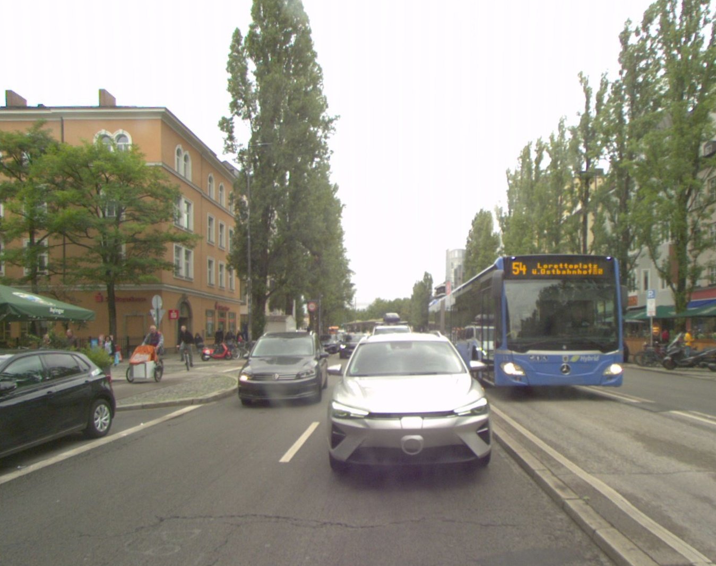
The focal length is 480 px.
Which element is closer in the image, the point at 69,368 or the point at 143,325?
the point at 69,368

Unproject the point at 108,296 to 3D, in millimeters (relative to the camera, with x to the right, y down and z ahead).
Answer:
(-17049, 1061, 34599)

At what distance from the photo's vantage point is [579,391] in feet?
37.8

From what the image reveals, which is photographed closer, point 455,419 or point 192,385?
point 455,419

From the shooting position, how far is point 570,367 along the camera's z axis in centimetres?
937

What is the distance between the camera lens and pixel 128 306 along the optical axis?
3439 centimetres

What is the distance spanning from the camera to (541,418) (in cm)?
805

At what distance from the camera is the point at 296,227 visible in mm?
34333

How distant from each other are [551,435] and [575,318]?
16.4 ft

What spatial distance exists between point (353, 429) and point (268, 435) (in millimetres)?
3889

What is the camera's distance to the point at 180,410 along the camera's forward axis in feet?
35.5

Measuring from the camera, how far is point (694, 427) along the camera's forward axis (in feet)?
22.7

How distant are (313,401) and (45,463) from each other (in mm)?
4877

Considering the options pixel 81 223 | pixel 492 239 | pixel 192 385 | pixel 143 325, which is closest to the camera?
pixel 192 385

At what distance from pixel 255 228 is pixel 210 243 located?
11202 mm

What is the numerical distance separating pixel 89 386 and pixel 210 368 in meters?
15.4

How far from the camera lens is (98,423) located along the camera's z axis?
24.9 feet

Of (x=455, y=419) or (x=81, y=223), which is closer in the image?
(x=455, y=419)

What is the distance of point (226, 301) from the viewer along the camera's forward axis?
154ft

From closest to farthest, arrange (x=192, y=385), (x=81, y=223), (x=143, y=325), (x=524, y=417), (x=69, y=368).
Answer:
(x=69, y=368)
(x=524, y=417)
(x=192, y=385)
(x=81, y=223)
(x=143, y=325)

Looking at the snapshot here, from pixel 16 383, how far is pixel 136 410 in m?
4.43

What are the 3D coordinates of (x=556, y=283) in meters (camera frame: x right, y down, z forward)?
(4.15, 0.03, 9.83)

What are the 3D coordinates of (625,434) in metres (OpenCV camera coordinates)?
(3.88, 2.17, 6.54)
